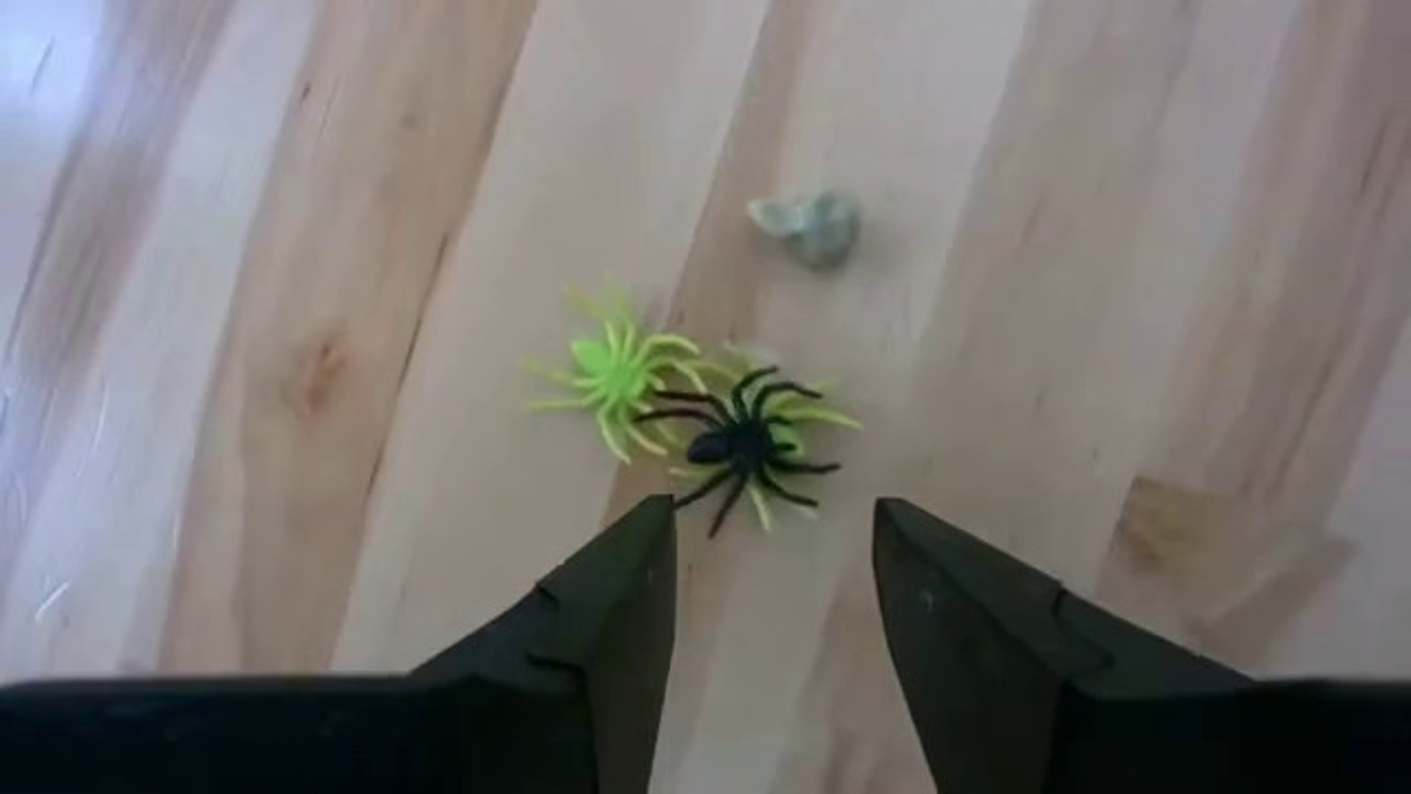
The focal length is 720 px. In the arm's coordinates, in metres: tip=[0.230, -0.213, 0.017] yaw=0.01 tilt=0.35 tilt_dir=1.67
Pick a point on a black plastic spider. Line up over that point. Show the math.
Black plastic spider: at (737, 444)
Spot straight below the gripper: (771, 507)
Gap right in the picture ≈ -0.006 m
Gap up in the picture ≈ 0.012 m
Picture right, in the arm's axes = (cos(yaw), sin(yaw)) = (cos(0.01), sin(0.01)) = (1.000, 0.010)
Picture up, in the arm's axes = (-sin(yaw), cos(yaw)) = (-0.010, 1.000)
Move = gap right × picture right + gap up × picture up = -0.006 × (1.000, 0.010) + 0.012 × (-0.010, 1.000) = (-0.006, 0.012) m
Target = tip + move = (0.230, -0.213) + (-0.006, 0.012) = (0.224, -0.201) m
Distance to move = √((-0.006)² + 0.012²) = 0.013 m
Lined up already (within 0.02 m)? 0.013 < 0.02, so yes
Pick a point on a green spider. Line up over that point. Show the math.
Green spider: at (629, 360)
Spot straight below the gripper: (771, 507)
Gap right in the picture ≈ -0.026 m
Gap up in the picture ≈ 0.027 m
Picture right, in the arm's axes = (cos(yaw), sin(yaw)) = (cos(0.01), sin(0.01)) = (1.000, 0.010)
Picture up, in the arm's axes = (-sin(yaw), cos(yaw)) = (-0.010, 1.000)
Move = gap right × picture right + gap up × picture up = -0.026 × (1.000, 0.010) + 0.027 × (-0.010, 1.000) = (-0.026, 0.027) m
Target = tip + move = (0.230, -0.213) + (-0.026, 0.027) = (0.204, -0.186) m
Distance to move = √((-0.026)² + 0.027²) = 0.037 m
Lined up already (within 0.02 m)? 0.037 ≥ 0.02, so no
